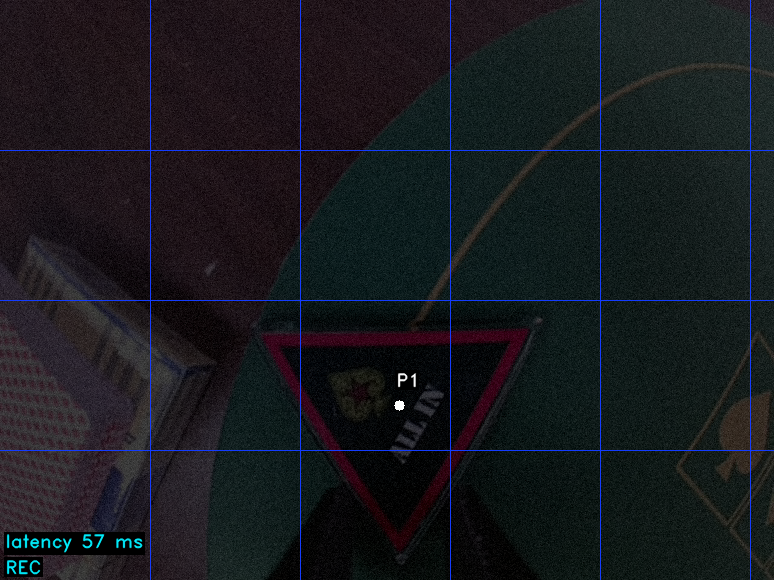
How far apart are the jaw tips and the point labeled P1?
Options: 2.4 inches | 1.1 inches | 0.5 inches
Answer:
1.1 inches
